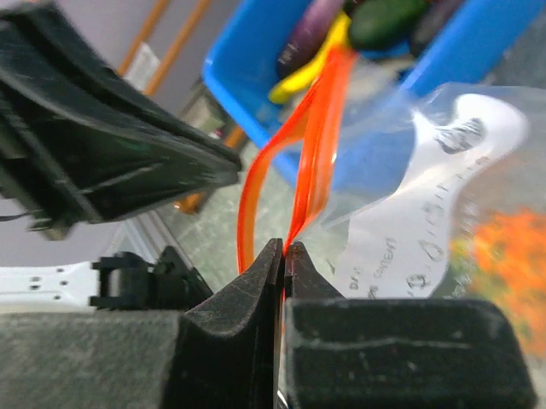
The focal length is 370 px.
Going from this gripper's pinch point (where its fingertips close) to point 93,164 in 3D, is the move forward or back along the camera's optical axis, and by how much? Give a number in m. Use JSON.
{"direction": "forward", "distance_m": 0.046}

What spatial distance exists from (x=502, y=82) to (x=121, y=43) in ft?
1.854

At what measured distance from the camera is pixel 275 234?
51.8 centimetres

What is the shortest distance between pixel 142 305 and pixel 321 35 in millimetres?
435

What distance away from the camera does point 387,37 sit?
16.65 inches

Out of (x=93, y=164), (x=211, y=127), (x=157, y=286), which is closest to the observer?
(x=93, y=164)

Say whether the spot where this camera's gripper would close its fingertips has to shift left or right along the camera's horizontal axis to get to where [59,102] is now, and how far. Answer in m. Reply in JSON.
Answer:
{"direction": "left", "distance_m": 0.097}

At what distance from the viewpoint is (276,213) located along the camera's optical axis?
52.6cm

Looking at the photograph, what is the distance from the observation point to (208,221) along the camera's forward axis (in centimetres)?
62.6

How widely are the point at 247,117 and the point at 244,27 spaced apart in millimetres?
155

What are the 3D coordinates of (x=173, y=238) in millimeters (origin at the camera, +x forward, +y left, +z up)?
(685, 178, -61)

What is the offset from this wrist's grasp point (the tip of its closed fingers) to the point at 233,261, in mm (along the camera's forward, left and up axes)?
(412, 64, -67)

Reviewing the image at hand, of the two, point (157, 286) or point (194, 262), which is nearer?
point (157, 286)

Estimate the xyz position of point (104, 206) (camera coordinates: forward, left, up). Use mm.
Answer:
(206, 90, -1)

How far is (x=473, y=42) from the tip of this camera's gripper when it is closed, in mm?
264

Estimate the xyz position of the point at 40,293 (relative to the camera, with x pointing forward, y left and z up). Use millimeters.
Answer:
(461, 276, -106)

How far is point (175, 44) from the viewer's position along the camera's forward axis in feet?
1.705

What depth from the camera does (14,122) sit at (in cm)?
16.6

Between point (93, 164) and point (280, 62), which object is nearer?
point (93, 164)

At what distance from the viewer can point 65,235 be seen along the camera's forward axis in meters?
0.202

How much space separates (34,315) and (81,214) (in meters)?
0.186

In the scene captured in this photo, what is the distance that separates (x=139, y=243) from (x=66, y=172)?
0.601 metres

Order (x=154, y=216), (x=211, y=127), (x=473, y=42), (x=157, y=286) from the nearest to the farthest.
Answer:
(x=473, y=42)
(x=157, y=286)
(x=211, y=127)
(x=154, y=216)

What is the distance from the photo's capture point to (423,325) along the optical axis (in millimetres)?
33

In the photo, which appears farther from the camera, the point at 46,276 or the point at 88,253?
the point at 88,253

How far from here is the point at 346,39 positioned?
0.466 metres

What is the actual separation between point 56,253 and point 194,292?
37.9 centimetres
